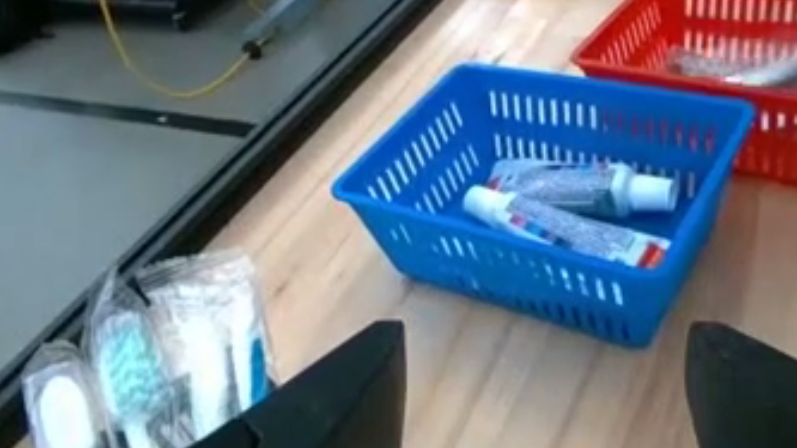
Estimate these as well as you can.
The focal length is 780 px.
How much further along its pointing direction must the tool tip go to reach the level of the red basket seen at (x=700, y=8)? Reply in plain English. Measured along the approach axis, the fingertips are short of the red basket seen at (x=700, y=8) by 36.1 cm.
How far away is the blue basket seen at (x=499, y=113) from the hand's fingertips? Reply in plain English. The gap from the gripper tips to the blue basket seen at (x=499, y=113) is around 30.2 cm.
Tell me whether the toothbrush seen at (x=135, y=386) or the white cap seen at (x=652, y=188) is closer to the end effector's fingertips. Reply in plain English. Between the white cap seen at (x=652, y=188) and the toothbrush seen at (x=135, y=386), the end-of-arm tool is nearest to the toothbrush.
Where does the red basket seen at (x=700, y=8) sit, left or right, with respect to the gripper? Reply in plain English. To bring the tool in line with the red basket seen at (x=700, y=8), nudge it right.
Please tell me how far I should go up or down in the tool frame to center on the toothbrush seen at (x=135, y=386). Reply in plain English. The up/down offset of the toothbrush seen at (x=135, y=386) from the tool axis, in the gripper's frame, is 7.8 cm down.
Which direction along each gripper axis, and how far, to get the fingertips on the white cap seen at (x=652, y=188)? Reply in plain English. The fingertips will meet the white cap seen at (x=652, y=188) after a gripper-frame move of 6.7 cm right, 4.9 cm down and 24.4 cm forward.
